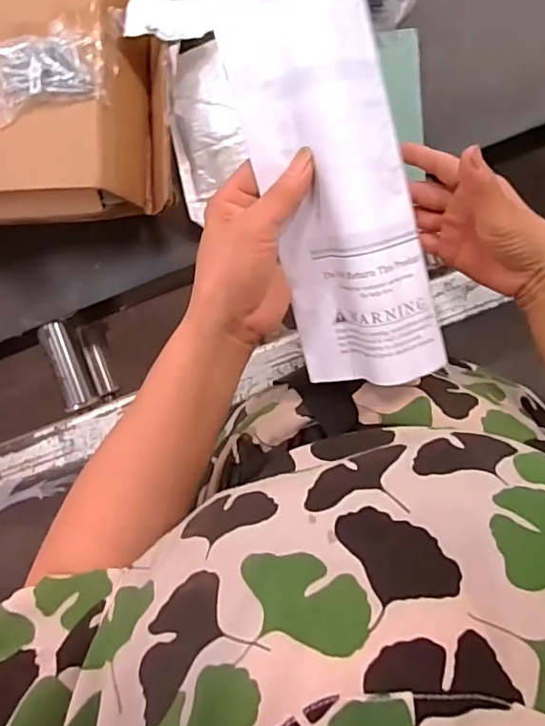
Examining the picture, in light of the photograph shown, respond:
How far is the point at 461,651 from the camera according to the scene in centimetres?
21.1

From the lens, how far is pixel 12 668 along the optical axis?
28.9 centimetres

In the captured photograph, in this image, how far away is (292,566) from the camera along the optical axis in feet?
0.79

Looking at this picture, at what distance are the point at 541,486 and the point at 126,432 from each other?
0.23 meters

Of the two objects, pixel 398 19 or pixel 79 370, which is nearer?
pixel 398 19

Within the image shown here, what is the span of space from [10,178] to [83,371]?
0.22 meters

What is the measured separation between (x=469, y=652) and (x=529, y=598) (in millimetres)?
29

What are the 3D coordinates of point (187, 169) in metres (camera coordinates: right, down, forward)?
(-0.084, -0.194, 0.518)

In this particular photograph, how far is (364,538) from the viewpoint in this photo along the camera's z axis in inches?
9.69

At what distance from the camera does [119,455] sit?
0.35 meters

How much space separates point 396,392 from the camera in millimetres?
398

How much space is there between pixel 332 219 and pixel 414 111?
0.785ft

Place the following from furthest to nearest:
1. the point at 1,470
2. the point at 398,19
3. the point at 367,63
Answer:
the point at 1,470, the point at 398,19, the point at 367,63

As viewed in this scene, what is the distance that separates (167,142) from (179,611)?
37.0 centimetres

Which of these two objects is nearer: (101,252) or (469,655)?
(469,655)

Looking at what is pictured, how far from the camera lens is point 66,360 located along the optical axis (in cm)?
57.1

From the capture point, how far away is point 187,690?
0.21 meters

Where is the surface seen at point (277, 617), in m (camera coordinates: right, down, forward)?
(0.001, 0.098, 0.229)

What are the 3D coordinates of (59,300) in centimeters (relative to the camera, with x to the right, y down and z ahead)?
(-22.1, -6.8, 55.6)

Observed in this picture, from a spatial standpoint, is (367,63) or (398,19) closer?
(367,63)

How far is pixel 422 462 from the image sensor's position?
0.27 meters

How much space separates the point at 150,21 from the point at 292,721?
48.7 cm

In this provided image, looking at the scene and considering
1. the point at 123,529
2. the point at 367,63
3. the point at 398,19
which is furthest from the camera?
the point at 398,19
